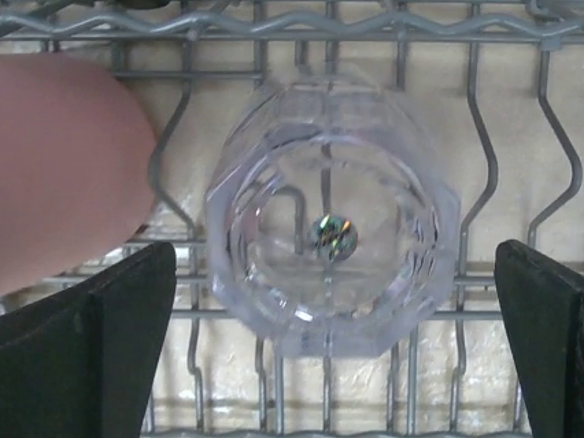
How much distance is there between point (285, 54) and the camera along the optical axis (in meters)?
0.217

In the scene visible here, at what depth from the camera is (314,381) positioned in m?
0.248

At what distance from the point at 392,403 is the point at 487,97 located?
142mm

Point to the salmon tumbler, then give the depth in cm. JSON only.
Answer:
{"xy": [2, 190], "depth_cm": 13.7}

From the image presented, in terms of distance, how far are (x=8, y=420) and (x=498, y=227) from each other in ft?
0.644

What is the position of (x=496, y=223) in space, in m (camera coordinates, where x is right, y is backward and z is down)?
(0.088, -0.226, 0.002)

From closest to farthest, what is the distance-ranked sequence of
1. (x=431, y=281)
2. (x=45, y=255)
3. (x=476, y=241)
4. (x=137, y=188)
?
(x=431, y=281)
(x=45, y=255)
(x=137, y=188)
(x=476, y=241)

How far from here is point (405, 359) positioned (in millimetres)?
242

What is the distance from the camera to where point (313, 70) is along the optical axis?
218 mm

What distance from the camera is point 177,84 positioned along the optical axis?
0.735 ft

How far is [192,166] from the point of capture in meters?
0.231

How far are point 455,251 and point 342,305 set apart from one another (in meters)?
0.033

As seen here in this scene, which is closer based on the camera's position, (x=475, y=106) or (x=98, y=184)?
(x=98, y=184)

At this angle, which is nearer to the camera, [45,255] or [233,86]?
[45,255]

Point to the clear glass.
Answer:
(332, 232)

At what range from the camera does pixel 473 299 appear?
234 mm

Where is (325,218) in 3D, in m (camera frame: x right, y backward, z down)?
(0.009, -0.136, 0.000)

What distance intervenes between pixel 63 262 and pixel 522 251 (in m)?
0.141

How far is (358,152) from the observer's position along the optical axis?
0.131 m
